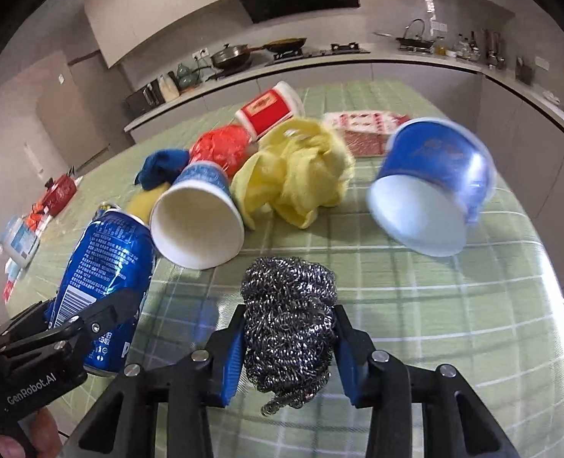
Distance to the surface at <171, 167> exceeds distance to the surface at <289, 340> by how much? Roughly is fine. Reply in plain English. With the surface at <289, 340> set to zero depth, the surface at <171, 167> sits at 17 cm.
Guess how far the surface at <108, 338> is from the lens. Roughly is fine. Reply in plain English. The z-distance from the camera to the surface at <108, 338> is 10 cm.
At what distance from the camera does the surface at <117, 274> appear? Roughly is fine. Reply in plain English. From the lens, the surface at <117, 274> is about 12 cm away.
